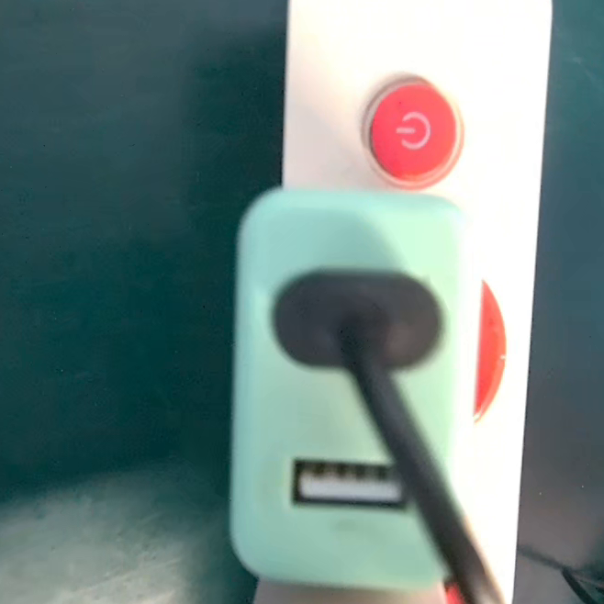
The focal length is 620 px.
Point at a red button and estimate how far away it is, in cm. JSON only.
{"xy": [414, 122], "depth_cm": 9.8}
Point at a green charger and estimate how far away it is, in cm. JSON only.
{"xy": [329, 528], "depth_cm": 7.3}
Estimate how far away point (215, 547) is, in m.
0.13
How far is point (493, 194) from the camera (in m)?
0.10
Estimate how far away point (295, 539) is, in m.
0.07
